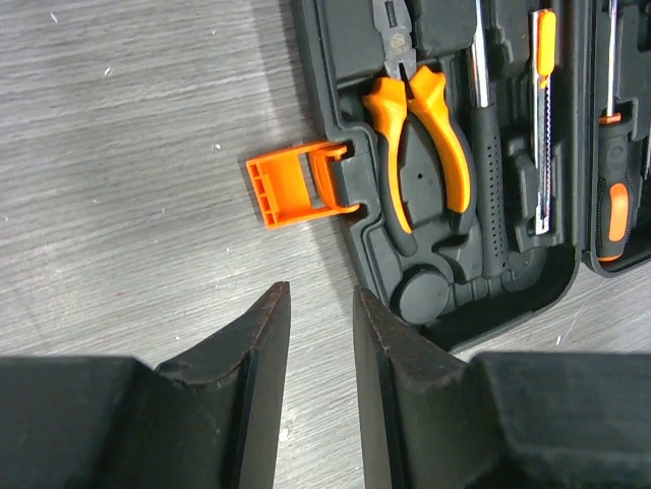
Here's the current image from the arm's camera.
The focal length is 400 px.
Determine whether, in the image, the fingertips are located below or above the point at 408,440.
Above.

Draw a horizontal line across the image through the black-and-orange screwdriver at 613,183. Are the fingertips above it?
No.

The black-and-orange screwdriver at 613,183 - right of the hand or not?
Yes.

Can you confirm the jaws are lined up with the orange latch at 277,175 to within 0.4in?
No.

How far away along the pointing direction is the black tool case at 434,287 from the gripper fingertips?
2.0in.

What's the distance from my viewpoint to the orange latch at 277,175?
7.8in.

